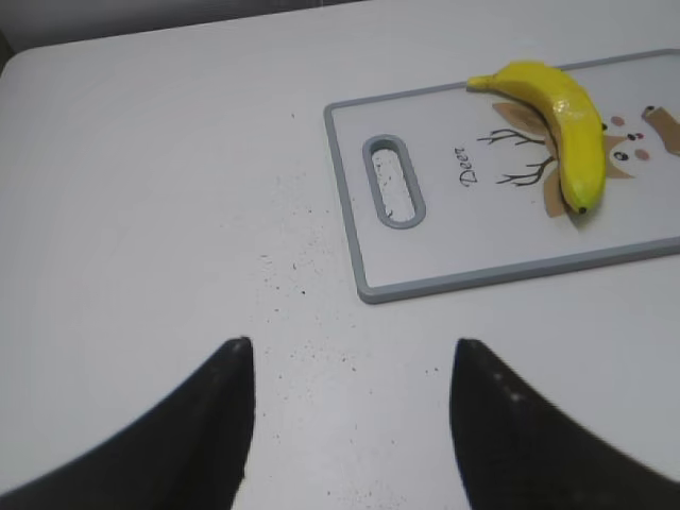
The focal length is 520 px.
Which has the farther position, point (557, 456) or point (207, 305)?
point (207, 305)

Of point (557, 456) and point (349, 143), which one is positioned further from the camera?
point (349, 143)

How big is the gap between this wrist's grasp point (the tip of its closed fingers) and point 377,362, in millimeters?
242

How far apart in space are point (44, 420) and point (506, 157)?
0.400 metres

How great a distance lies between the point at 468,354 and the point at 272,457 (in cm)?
25.2

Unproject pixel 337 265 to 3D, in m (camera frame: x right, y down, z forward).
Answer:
(-0.002, 0.022, 0.405)

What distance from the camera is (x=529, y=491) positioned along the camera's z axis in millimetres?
75

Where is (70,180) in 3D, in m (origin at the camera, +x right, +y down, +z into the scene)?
(-0.248, -0.052, 0.485)

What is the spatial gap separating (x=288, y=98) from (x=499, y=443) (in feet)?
1.594

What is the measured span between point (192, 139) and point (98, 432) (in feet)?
0.905

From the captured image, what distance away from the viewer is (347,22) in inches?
24.06

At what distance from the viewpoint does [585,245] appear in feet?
1.282

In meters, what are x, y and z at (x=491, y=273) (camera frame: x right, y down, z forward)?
(0.110, 0.027, 0.382)

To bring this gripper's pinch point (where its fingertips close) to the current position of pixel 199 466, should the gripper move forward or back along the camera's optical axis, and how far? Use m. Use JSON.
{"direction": "back", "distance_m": 0.038}

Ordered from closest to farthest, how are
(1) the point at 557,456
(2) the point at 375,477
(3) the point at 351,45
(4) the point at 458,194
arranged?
(1) the point at 557,456 < (2) the point at 375,477 < (4) the point at 458,194 < (3) the point at 351,45

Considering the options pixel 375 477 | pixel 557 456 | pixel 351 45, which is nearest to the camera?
pixel 557 456

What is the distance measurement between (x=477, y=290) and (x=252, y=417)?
29.0 centimetres

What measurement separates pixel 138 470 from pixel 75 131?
53.5cm

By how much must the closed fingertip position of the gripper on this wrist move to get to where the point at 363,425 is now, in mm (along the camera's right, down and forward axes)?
(12, 84, 211)

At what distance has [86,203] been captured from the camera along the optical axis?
18.31 inches

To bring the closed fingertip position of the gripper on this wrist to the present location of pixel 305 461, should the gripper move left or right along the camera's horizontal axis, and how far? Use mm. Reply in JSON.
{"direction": "left", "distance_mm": 24}

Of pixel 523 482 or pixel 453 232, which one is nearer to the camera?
pixel 523 482

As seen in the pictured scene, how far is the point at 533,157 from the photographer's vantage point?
17.63 inches

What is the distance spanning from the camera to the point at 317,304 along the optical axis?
38.5 centimetres

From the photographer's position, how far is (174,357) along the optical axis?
0.369 m

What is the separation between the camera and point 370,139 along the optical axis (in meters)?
0.478

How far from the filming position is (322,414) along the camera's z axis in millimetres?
337
